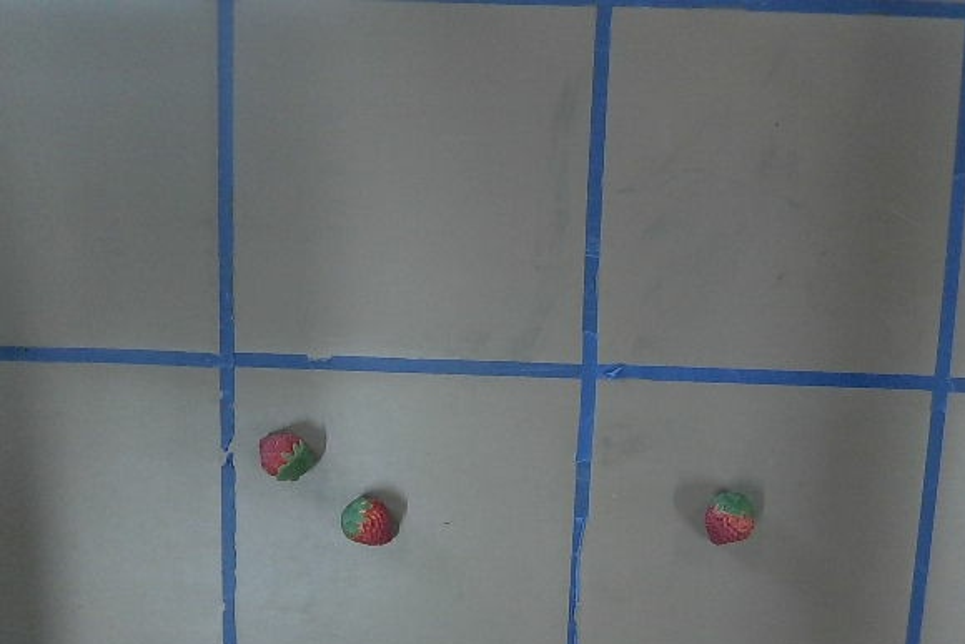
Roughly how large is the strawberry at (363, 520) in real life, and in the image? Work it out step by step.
Actual size ≈ 3.2 cm
Endpoints: (341, 520), (391, 520)
Apparent size = 391 - 341 = 50 px
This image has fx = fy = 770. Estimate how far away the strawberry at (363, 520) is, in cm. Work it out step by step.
Depth = focal length · actual size / apparent size = 770 · 3.2 / 50 = 49.3 cm
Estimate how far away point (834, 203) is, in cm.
50.4
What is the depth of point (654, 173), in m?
0.503
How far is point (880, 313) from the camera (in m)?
0.512
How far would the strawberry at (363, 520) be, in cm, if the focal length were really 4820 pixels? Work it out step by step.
Depth = focal length · actual size / apparent size = 4820 · 3.2 / 50 = 308.5 cm
